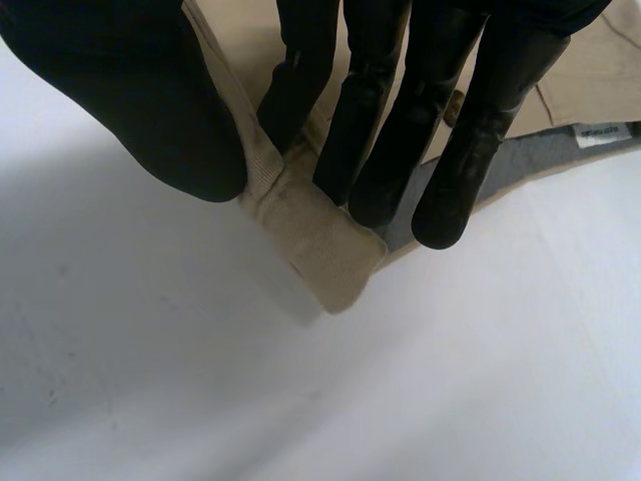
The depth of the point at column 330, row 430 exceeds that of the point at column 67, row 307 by 43 mm.
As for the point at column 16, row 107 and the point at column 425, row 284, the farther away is the point at column 425, row 284.
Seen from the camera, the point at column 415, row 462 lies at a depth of 284 mm.
